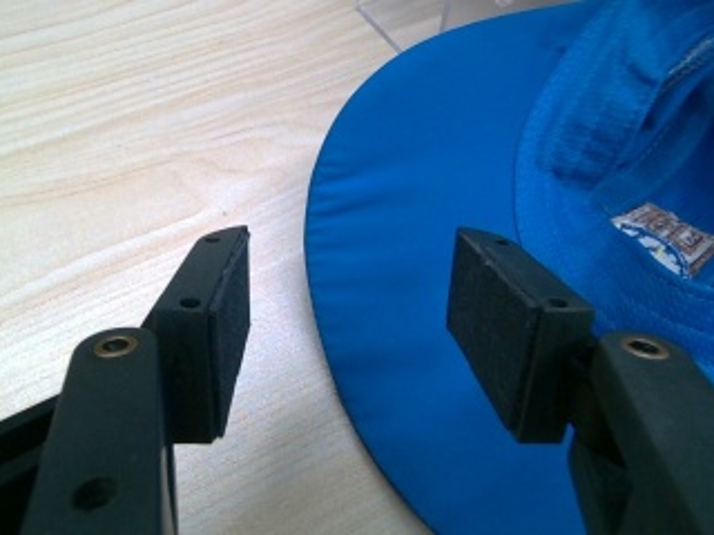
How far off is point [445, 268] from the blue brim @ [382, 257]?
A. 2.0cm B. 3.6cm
A
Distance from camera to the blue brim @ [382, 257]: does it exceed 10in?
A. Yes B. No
B
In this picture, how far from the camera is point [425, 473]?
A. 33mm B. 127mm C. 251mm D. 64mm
B
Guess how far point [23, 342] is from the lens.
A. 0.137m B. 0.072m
A
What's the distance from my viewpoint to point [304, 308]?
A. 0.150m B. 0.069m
A
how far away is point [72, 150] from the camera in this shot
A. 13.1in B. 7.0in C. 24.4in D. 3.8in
B
